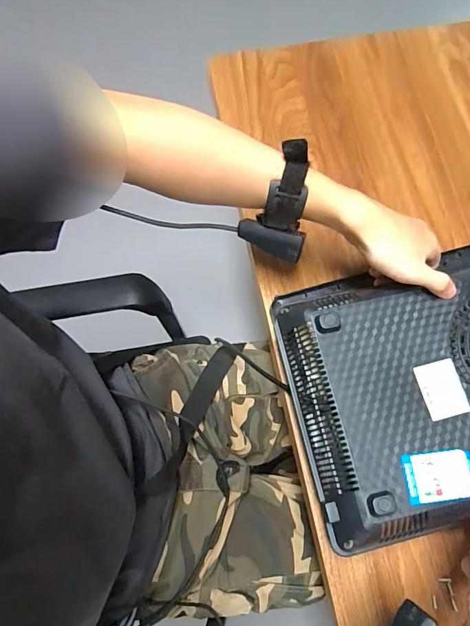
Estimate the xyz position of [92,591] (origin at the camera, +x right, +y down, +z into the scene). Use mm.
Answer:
(-126, 249, 316)

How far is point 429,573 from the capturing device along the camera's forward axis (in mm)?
373

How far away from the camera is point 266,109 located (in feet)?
2.05

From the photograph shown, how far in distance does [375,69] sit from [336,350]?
454mm

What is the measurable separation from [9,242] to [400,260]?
376 millimetres

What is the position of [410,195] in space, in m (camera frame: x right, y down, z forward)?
(0.236, -0.146, 0.554)

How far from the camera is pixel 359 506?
333 millimetres

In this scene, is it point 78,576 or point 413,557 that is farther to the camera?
point 413,557

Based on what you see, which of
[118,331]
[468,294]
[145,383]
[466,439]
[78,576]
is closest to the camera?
[78,576]

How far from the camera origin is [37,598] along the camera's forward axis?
0.853 ft

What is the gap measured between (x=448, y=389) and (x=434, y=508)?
0.12m

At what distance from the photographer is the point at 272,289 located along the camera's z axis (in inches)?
19.66

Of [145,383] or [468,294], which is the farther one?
[145,383]

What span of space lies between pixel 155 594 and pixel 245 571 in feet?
0.42

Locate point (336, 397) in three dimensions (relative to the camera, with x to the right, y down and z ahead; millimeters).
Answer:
(100, 87, 372)

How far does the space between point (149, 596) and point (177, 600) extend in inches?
1.54

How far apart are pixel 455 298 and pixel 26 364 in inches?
16.08

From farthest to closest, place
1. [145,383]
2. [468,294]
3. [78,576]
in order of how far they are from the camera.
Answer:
[145,383] > [468,294] > [78,576]

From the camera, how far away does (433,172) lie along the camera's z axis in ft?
1.86

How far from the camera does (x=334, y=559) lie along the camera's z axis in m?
0.38

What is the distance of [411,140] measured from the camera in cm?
58.1

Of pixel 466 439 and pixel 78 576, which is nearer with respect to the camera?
pixel 78 576

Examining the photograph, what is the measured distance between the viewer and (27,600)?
0.25m
